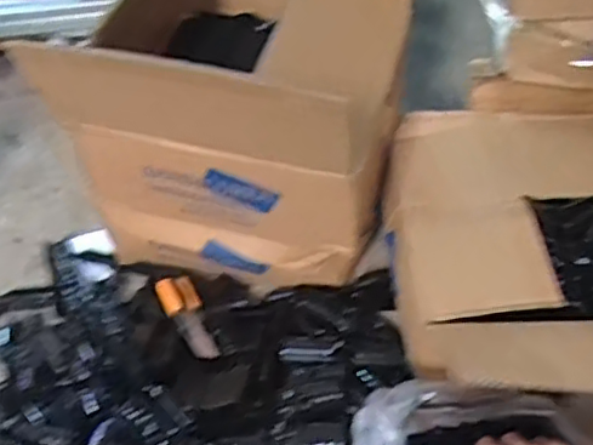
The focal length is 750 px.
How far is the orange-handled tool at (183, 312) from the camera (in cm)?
83.8
